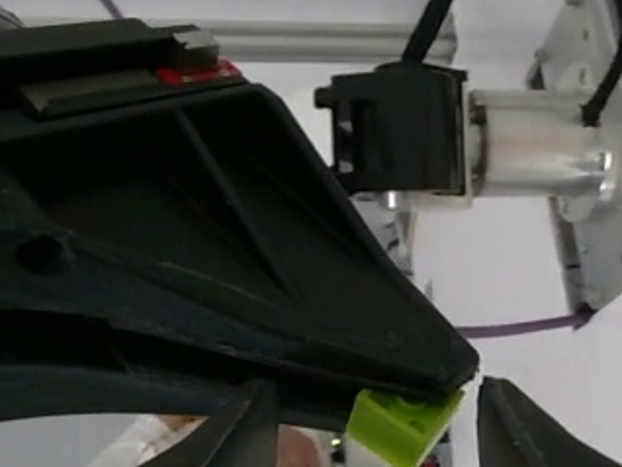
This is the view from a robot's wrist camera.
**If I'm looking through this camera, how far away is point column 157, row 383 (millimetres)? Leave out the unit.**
152

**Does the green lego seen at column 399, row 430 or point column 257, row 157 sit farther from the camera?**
point column 257, row 157

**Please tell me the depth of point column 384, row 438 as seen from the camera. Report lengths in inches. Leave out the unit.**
5.7

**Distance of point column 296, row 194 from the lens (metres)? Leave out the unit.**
0.173

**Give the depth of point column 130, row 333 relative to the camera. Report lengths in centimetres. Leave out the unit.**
15.2

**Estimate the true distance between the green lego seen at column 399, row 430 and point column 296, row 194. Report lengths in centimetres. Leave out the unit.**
5.9

